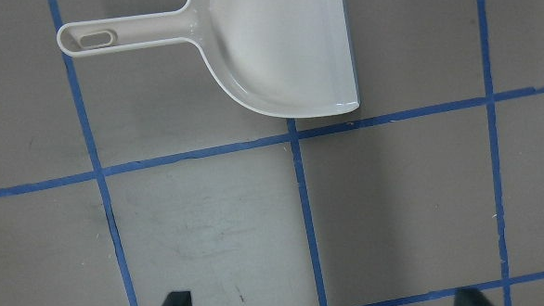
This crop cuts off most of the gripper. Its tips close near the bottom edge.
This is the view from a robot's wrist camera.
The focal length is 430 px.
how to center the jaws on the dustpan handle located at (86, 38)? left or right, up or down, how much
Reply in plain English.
You'd go 217 mm left and 127 mm up.
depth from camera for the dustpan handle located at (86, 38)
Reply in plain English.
Around 419 mm.
